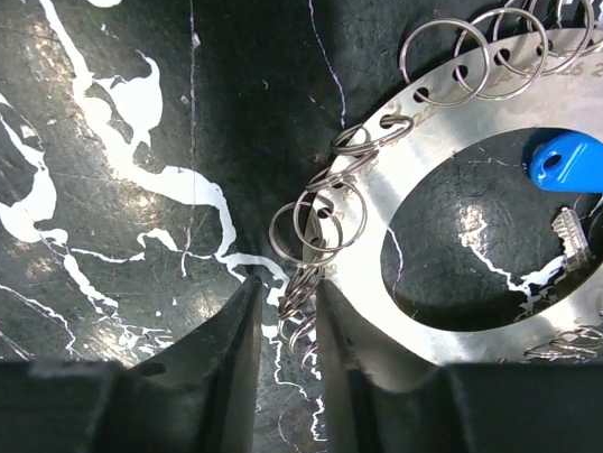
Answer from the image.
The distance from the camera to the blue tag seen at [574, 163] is 14.4 centimetres.
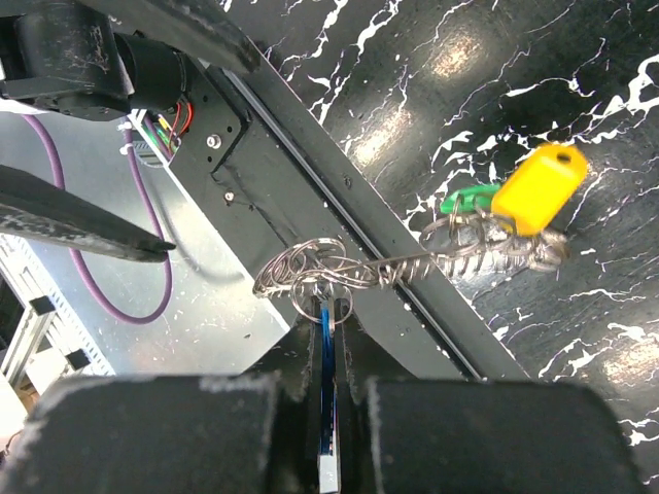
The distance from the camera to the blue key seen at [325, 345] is 9.7 centimetres.
